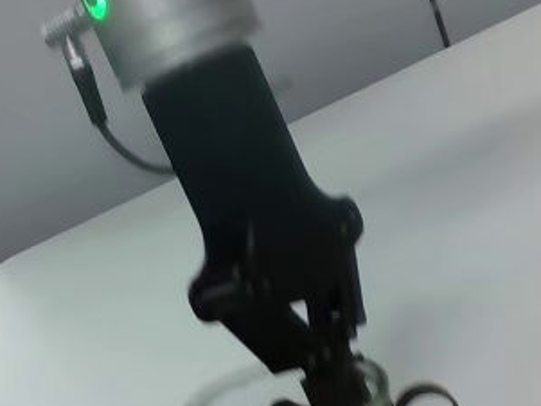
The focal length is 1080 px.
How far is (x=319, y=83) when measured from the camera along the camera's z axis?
31.87 inches

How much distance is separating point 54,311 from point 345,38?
0.287m

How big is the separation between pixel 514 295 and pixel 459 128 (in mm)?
176

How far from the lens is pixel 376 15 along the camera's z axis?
0.790 metres

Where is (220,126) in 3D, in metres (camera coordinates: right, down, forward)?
(-0.018, -0.027, 0.385)

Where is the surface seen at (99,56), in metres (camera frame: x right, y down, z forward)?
(-0.121, -0.104, 0.776)

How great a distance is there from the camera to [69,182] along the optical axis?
0.820 m

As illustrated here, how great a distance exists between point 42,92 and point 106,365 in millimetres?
252

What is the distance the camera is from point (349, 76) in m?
0.810

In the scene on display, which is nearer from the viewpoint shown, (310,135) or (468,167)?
(468,167)

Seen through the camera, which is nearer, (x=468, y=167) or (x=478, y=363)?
(x=478, y=363)

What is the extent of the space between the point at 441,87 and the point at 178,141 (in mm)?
372

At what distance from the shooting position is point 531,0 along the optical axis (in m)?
0.805

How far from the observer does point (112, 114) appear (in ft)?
2.617

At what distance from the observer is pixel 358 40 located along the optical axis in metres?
0.798

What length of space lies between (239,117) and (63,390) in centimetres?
28.4

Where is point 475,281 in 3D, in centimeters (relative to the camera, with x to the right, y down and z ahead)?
(10.0, 3.9, 54.7)

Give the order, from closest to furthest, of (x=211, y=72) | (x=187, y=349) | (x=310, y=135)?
(x=211, y=72), (x=187, y=349), (x=310, y=135)

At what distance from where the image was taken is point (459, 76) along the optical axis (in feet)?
2.398

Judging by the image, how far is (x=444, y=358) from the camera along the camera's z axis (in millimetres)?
509

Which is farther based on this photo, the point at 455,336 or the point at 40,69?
the point at 40,69

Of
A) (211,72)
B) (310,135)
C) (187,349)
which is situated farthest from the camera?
(310,135)

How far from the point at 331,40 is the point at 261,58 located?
0.051 meters
